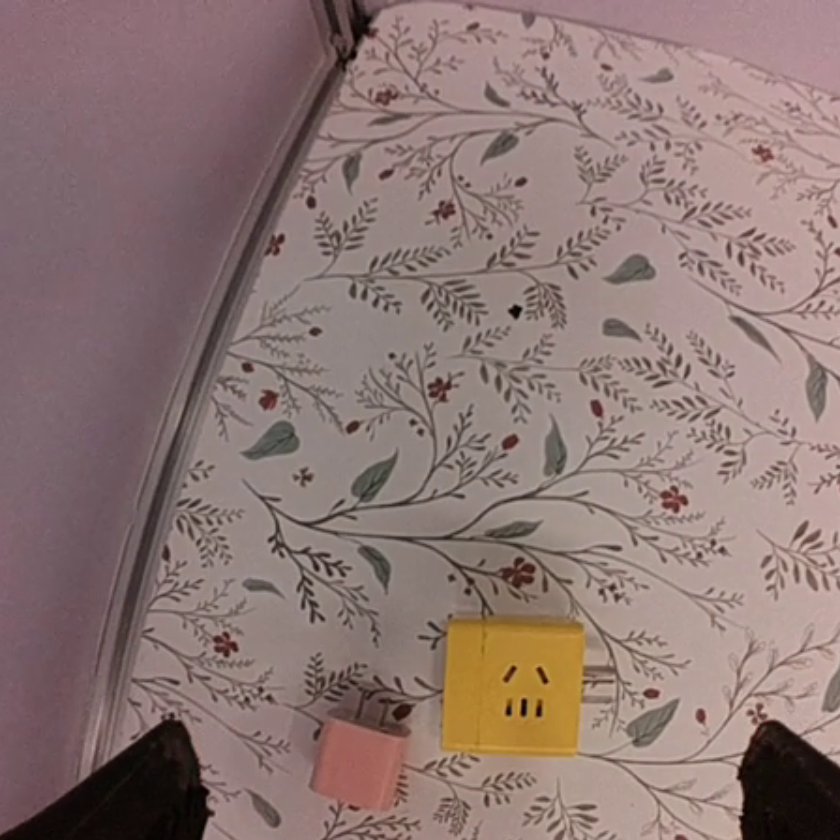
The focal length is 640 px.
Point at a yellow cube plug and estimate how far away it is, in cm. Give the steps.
Position in the image: (516, 685)
Edge pixels: (445, 682), (582, 690)
Span in pixels = √((582 − 445)² + (690 − 682)²) = 137 px
True span ≈ 5.8 cm
Distance from the camera = focal length × true span / span in pixels = 640 × 5.8 / 137 = 27.1 cm
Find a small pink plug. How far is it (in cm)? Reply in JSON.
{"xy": [362, 760], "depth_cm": 27.9}
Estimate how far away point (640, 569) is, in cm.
32.0
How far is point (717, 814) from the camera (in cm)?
28.8
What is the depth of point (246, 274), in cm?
36.8
